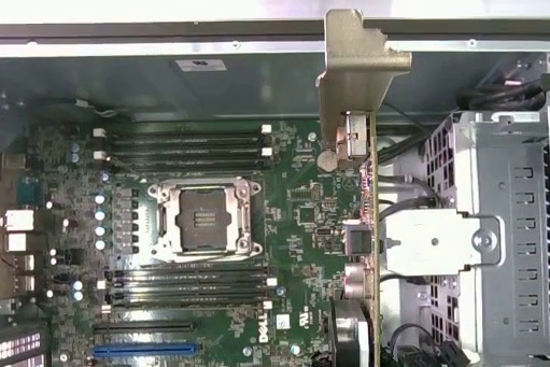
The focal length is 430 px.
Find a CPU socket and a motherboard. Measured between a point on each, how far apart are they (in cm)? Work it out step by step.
CPU socket: pixel (205, 213), depth ≈ 38.4 cm
Motherboard: pixel (193, 262), depth ≈ 38.2 cm
Gap in the image plane ≈ 4.5 cm
Depth gap = 38.4 − 38.2 = 0.2 cm
Total distance = √(gap in the image plane² + depth gap²) = √(4.5² + 0.2²) = 4.5 cm
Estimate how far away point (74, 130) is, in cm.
38.3
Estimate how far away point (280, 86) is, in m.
0.311
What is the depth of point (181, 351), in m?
0.379
